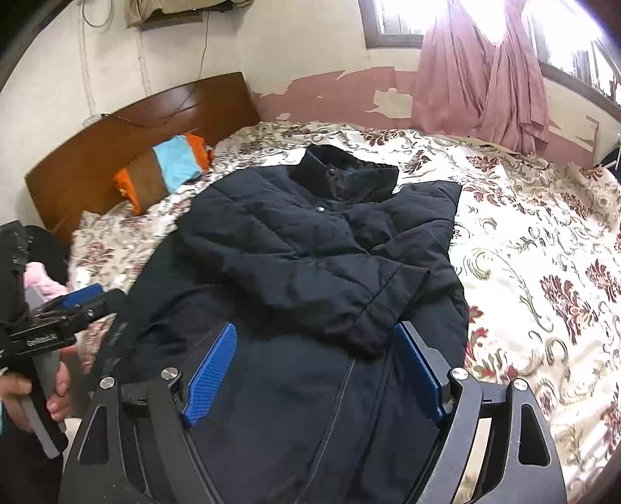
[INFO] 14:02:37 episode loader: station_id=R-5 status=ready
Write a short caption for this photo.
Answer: Dark jacket spread on a bed
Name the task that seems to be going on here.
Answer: Folding a jacket
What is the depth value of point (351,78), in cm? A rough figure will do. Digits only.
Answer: 97
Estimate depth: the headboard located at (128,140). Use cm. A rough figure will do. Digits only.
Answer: 78
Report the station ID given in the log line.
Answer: The station ID is R-5.
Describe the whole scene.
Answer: A dark padded jacket lies on a bed with a floral-patterned cover, with black gripper jaws with blue pads in the foreground. A hand holds another black and blue gripper at the left. Behind are a wooden headboard, a striped orange, brown and blue item, pink curtains at a bright window, and a wall with peeling pink paint.
